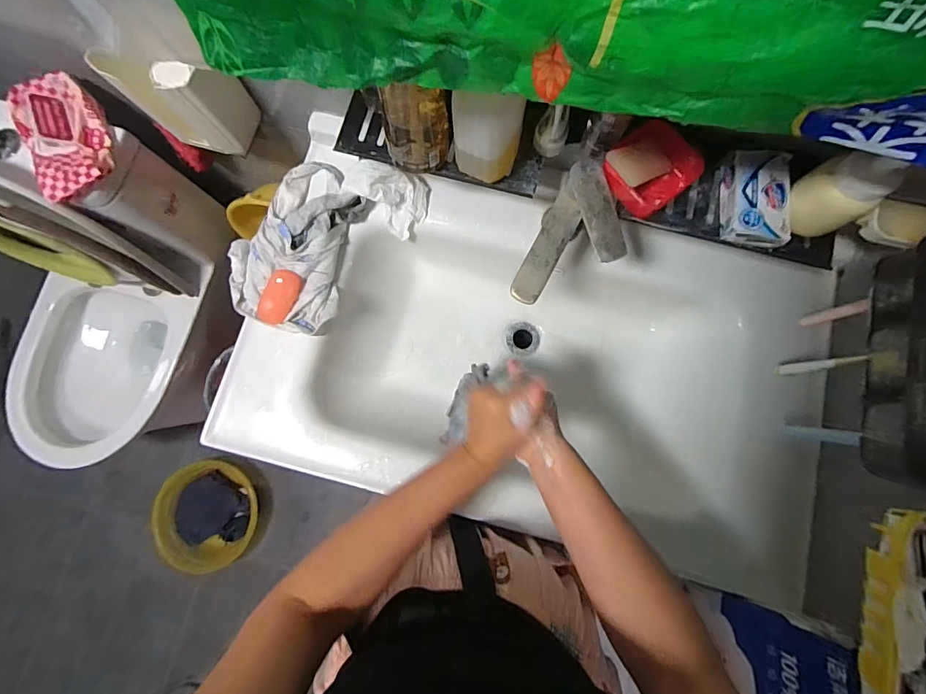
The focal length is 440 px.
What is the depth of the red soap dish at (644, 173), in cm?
49.6
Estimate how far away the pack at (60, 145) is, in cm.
71.7
